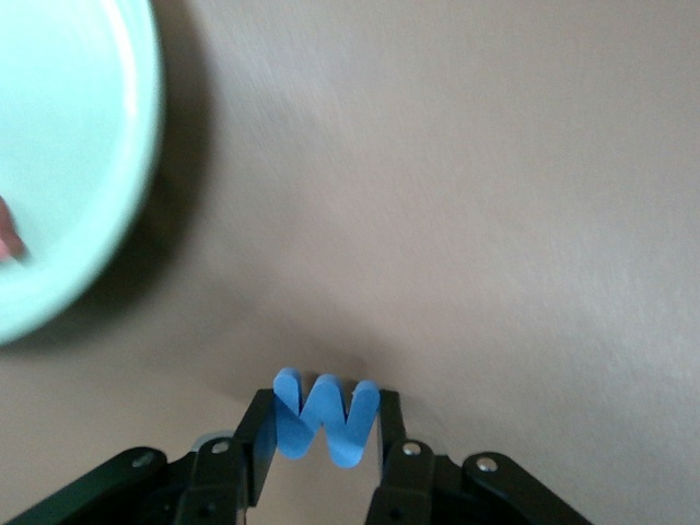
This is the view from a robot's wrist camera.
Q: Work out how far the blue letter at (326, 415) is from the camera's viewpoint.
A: 6.0in
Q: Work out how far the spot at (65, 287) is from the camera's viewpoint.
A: 6.0in
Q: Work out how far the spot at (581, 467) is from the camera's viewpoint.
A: 6.7in
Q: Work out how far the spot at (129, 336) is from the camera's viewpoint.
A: 7.1in
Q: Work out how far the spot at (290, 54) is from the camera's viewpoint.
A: 6.4in
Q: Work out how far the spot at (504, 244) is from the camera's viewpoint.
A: 6.4in
